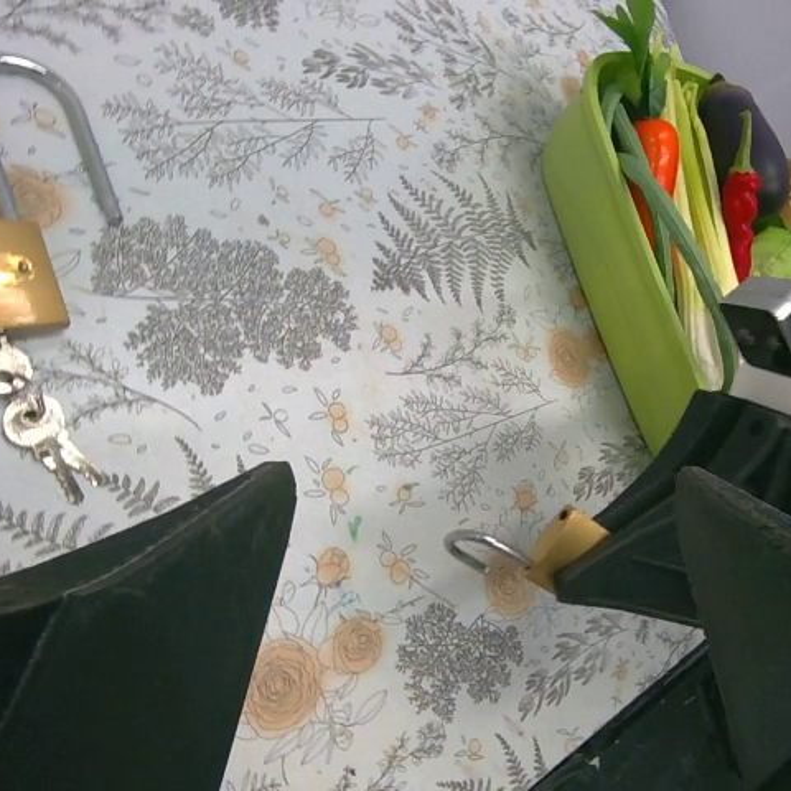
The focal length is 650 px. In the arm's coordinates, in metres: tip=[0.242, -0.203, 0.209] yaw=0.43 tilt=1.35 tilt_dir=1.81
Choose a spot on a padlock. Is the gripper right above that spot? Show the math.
Padlock: at (15, 280)
Where the gripper would land: (207, 570)
Offset right in the image ~ -0.097 m
Offset up in the image ~ 0.100 m
Image right, in the arm's axes = (cos(yaw), sin(yaw)) = (cos(0.43), sin(0.43)) = (0.909, 0.417)
Image up, in the arm's axes = (-sin(yaw), cos(yaw)) = (-0.417, 0.909)
Move = offset right * image right + offset up * image up = -0.097 * (0.909, 0.417) + 0.100 * (-0.417, 0.909) = (-0.130, 0.050) m
Target = tip + move = (0.242, -0.203) + (-0.130, 0.050) = (0.112, -0.153) m
Distance to move = sqrt((-0.130)**2 + 0.050**2) = 0.139 m
Lined up (within 0.02 m)? 0.139 >= 0.02, so no
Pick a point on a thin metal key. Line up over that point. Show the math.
Thin metal key: at (33, 419)
Where the gripper would land: (207, 570)
Offset right in the image ~ -0.078 m
Offset up in the image ~ 0.051 m
Image right, in the arm's axes = (cos(yaw), sin(yaw)) = (cos(0.43), sin(0.43)) = (0.909, 0.417)
Image up, in the arm's axes = (-sin(yaw), cos(yaw)) = (-0.417, 0.909)
Move = offset right * image right + offset up * image up = -0.078 * (0.909, 0.417) + 0.051 * (-0.417, 0.909) = (-0.092, 0.014) m
Target = tip + move = (0.242, -0.203) + (-0.092, 0.014) = (0.150, -0.189) m
Distance to move = sqrt((-0.092)**2 + 0.014**2) = 0.093 m
Lined up to begin with (within 0.02 m)? 0.093 >= 0.02, so no
